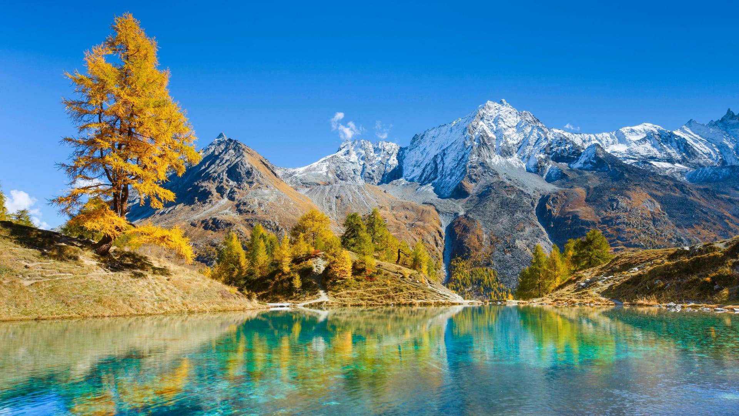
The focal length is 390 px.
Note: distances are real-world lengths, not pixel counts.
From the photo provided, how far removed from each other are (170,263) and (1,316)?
51.1 ft

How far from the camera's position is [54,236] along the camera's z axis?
108ft

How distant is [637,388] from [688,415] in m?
2.42

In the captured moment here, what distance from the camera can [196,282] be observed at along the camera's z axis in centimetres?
3866

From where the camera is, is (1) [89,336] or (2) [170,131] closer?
(1) [89,336]

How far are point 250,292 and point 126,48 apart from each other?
42382 millimetres

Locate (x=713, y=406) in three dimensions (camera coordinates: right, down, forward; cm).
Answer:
(814, 469, 922)

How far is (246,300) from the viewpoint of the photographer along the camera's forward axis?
44.7m

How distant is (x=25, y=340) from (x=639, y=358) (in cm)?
2649

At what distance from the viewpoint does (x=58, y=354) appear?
596 inches

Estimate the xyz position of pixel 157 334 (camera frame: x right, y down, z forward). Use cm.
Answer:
(-1174, 697, 2152)

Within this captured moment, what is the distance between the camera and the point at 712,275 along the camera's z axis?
3925 cm

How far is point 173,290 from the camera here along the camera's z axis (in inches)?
1375

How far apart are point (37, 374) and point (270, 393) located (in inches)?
311

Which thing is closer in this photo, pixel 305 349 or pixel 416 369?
pixel 416 369

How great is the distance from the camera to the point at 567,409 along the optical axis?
366 inches

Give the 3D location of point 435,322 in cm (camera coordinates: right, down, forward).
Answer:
(557, 961, 3266)

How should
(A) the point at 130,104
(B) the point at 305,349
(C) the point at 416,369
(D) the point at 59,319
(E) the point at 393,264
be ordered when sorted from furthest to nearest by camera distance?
(E) the point at 393,264
(A) the point at 130,104
(D) the point at 59,319
(B) the point at 305,349
(C) the point at 416,369

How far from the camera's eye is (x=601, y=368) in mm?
13562

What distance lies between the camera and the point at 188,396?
34.3ft

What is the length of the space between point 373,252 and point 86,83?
54906 mm

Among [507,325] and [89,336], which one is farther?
[507,325]

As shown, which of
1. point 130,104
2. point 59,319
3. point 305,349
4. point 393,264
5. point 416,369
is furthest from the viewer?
point 393,264
